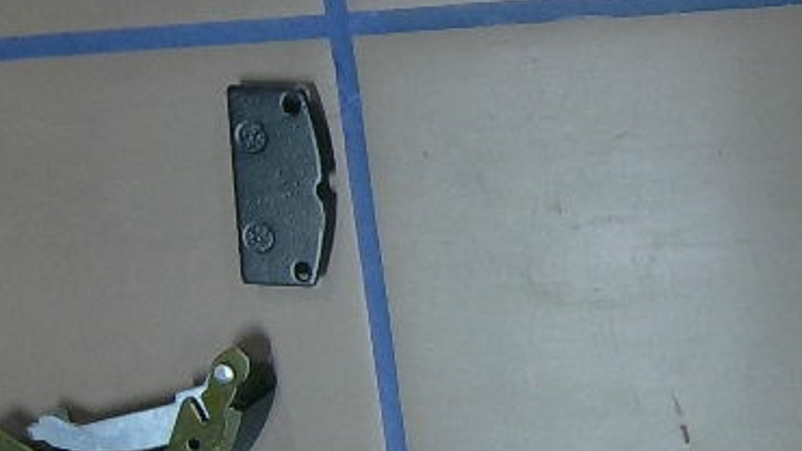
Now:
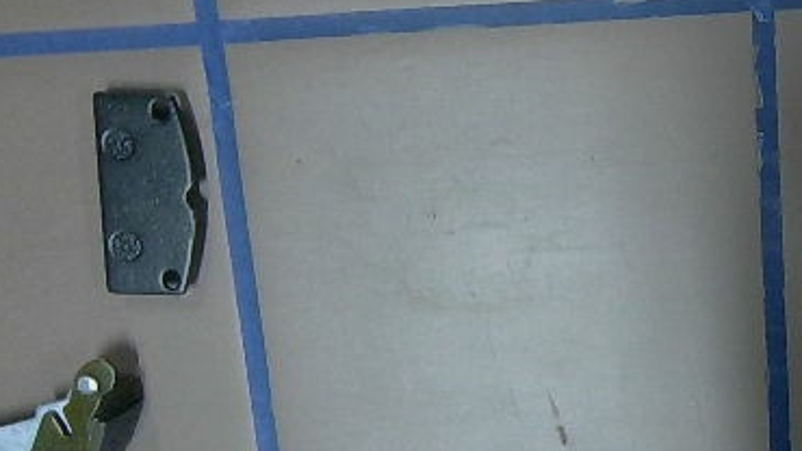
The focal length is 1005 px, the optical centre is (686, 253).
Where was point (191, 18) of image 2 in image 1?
[321, 10]
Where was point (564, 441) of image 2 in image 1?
[687, 439]
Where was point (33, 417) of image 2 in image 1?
[173, 402]
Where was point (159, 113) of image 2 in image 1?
[290, 107]
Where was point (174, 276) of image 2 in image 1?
[305, 268]
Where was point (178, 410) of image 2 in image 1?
[309, 398]
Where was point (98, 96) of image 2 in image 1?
[231, 89]
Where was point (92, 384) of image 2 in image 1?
[228, 373]
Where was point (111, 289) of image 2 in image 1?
[246, 280]
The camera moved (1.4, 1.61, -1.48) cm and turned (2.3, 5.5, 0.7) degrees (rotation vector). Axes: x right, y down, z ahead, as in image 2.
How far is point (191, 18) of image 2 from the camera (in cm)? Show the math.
Match in image 1: (321, 10)
Lens distortion: small
Without the rotation = (321, 10) rotated by (-2.3, -5.5, -0.7) degrees = (209, 49)
Shift in y = 49 − 18 = 31 px
Pixels from centre = 49 − 253 = -204 px
Depth = (focal length × move down − pixels from centre × move ahead) / shift = (1005 × 1.61 − (-204) × (-1.48)) / 31 = (1618.05 − 301.92) / 31 = 1316.13 / 31 = 42.5 cm
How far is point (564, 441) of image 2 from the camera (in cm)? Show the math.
Match in image 1: (687, 439)
Lens distortion: small
Without the rotation = (687, 439) rotated by (-2.3, -5.5, -0.7) degrees = (592, 483)
Shift in y = 483 − 441 = 42 px
Pixels from centre = 483 − 253 = 230 px
Depth = (focal length × move down − pixels from centre × move ahead) / shift = (1005 × 1.61 − 230 × (-1.48)) / 42 = (1618.05 − (-340.4)) / 42 = 1958.45 / 42 = 46.6 cm
